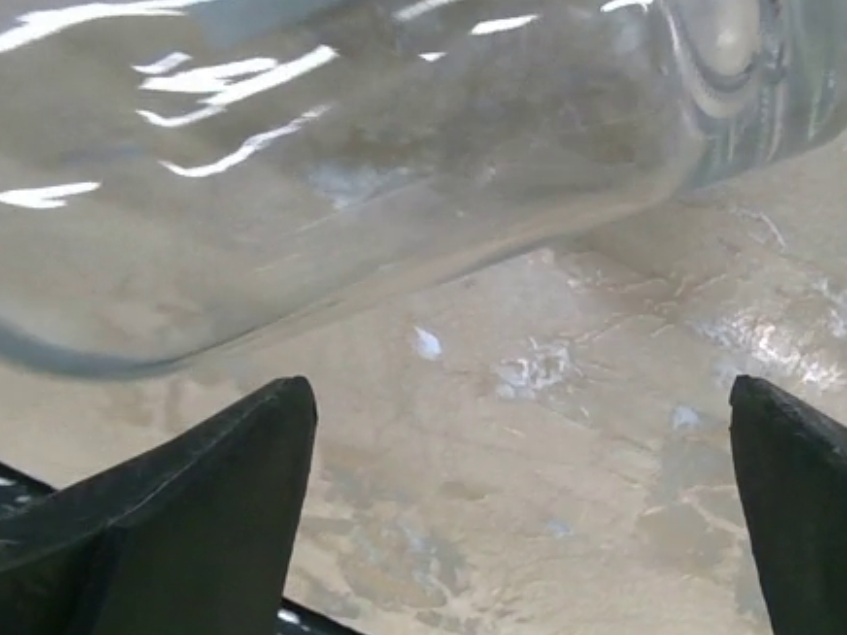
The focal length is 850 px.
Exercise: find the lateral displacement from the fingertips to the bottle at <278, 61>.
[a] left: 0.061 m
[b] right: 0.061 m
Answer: a
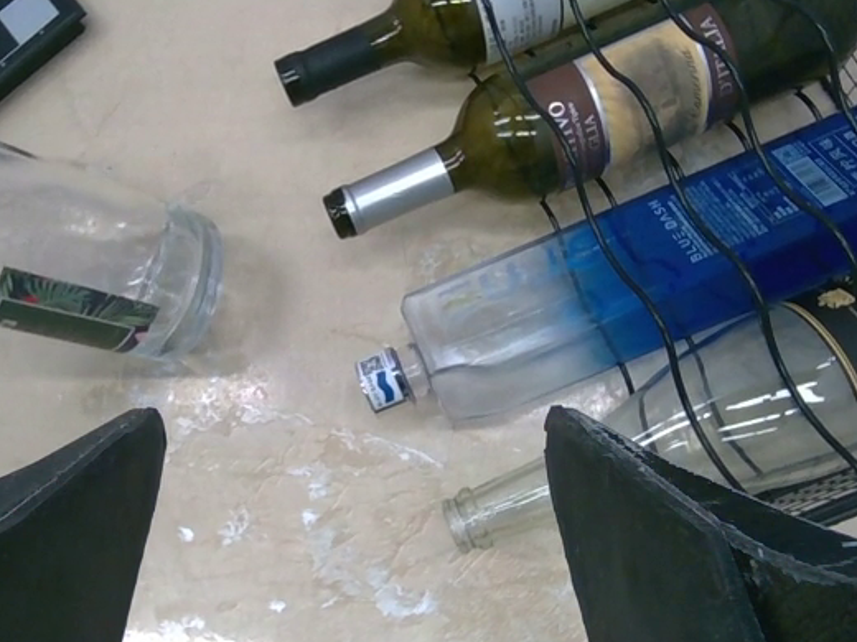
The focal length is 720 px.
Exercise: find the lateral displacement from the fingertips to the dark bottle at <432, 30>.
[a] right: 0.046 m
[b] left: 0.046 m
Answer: a
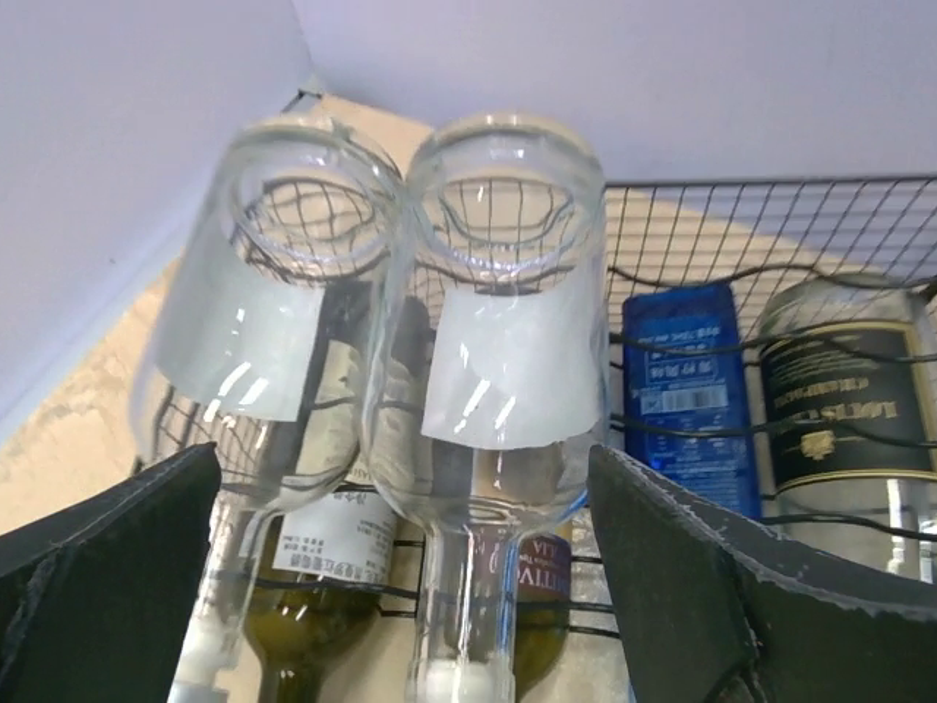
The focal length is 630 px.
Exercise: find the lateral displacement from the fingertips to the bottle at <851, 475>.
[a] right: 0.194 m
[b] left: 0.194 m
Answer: a
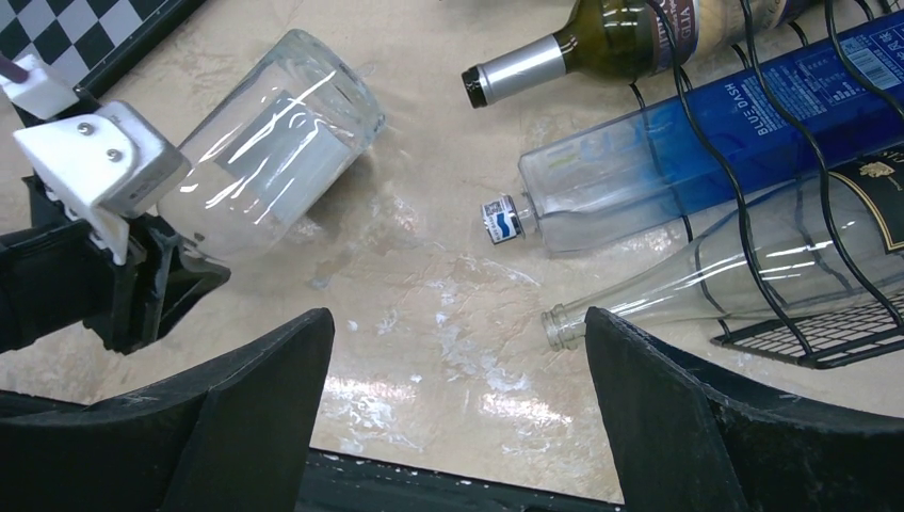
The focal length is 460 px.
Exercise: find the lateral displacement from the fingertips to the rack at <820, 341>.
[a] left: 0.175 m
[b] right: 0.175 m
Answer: b
